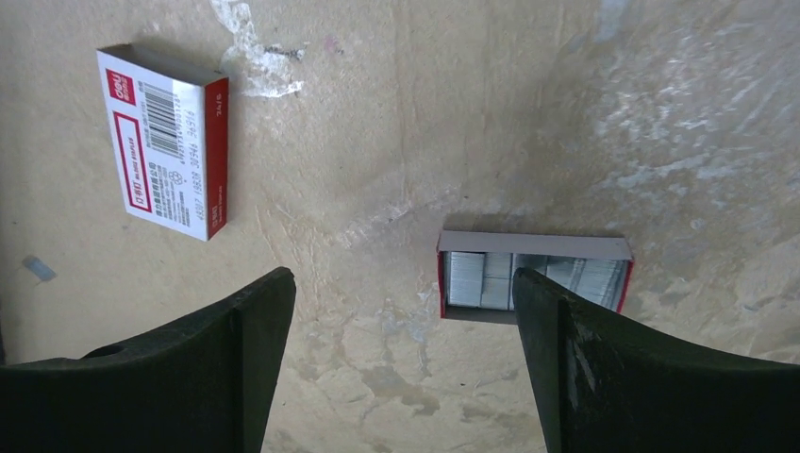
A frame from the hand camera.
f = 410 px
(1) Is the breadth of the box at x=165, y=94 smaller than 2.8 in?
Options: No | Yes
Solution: Yes
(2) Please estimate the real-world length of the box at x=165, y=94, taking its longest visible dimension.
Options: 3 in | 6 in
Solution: 3 in
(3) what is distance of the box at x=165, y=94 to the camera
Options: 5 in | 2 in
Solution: 5 in
